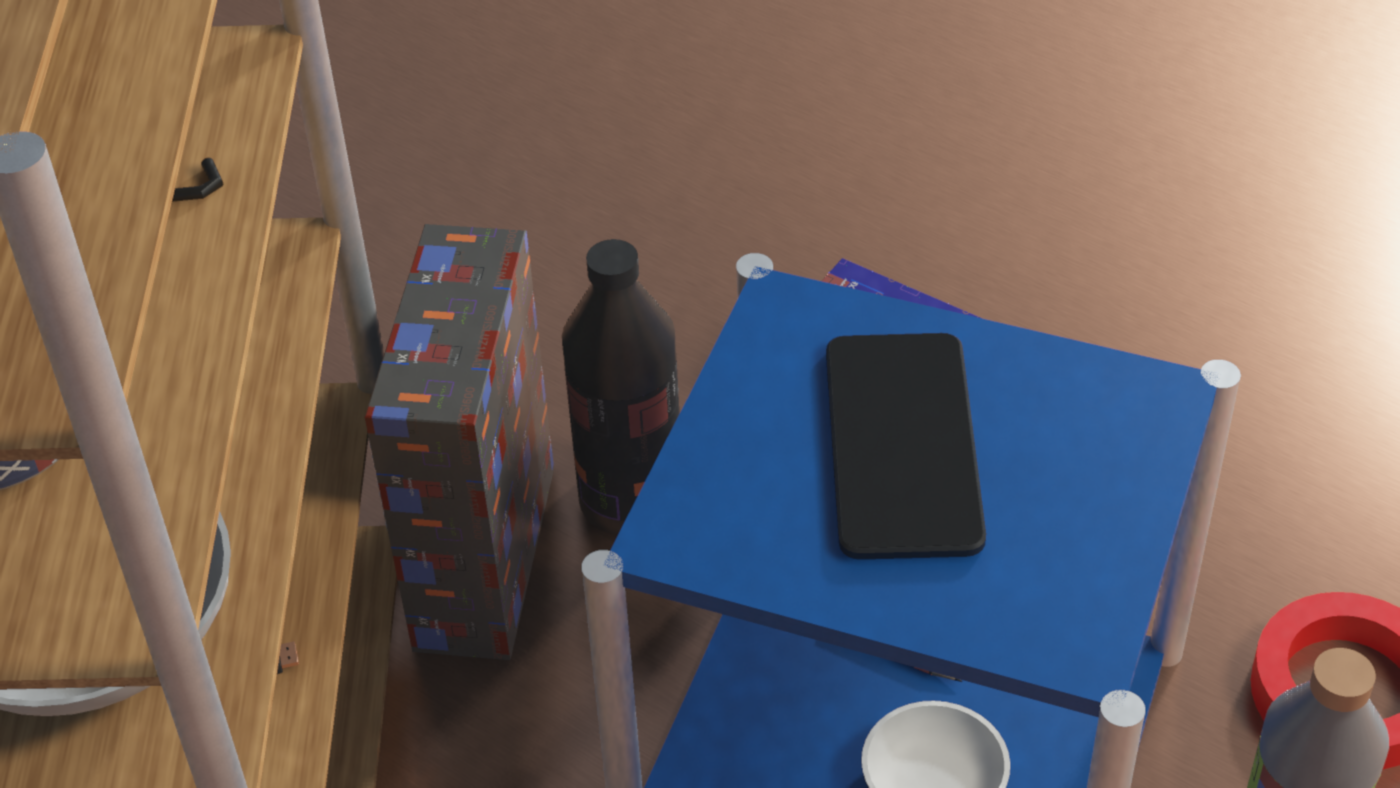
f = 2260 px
### Can you tell if the box at (463, 440) is more than 200 cm away from the camera?
no

### What is the Euclidean distance between the phone at (903, 447) and the bottle at (617, 384)?
Around 24.5 cm.

### dist the surface at (967, 695) to the box at (463, 440)?
33.8 cm or so.

